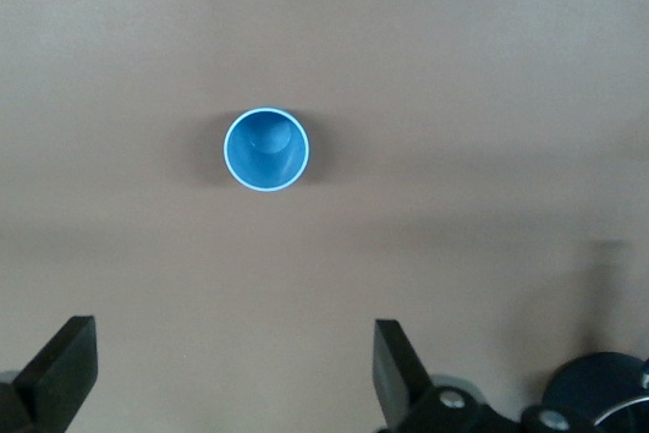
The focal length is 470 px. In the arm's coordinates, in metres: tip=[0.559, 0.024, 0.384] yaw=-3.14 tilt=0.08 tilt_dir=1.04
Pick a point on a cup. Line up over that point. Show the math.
Cup: at (265, 141)
Where the gripper would land: (271, 149)
Gap right in the picture ≈ -0.006 m
Gap up in the picture ≈ 0.010 m
Picture right, in the arm's axes = (cos(yaw), sin(yaw)) = (cos(-3.14), sin(-3.14)) = (-1.000, -0.002)
Picture up, in the arm's axes = (-sin(yaw), cos(yaw)) = (0.002, -1.000)
Move = gap right * picture right + gap up * picture up = -0.006 * (-1.000, -0.002) + 0.010 * (0.002, -1.000) = (0.006, -0.010) m
New position = tip + move = (0.559, 0.024) + (0.006, -0.010) = (0.565, 0.014) m
Distance to move = sqrt(0.006^2 + (-0.010)^2) = 0.012 m
Already lined up (within 0.02 m)? 0.012 < 0.02, so yes
